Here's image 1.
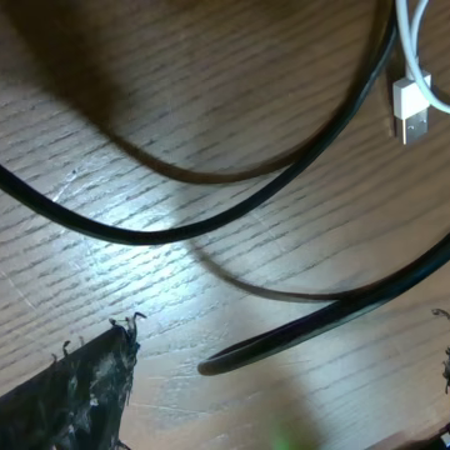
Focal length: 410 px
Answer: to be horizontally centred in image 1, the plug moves left.
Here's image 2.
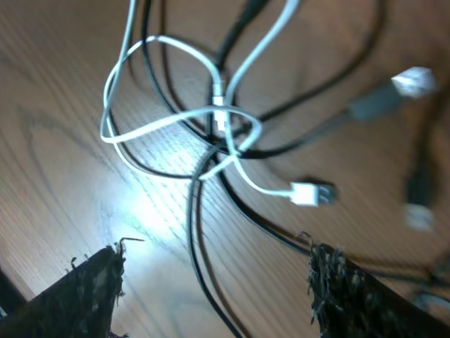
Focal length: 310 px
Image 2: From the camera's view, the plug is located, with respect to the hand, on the right.
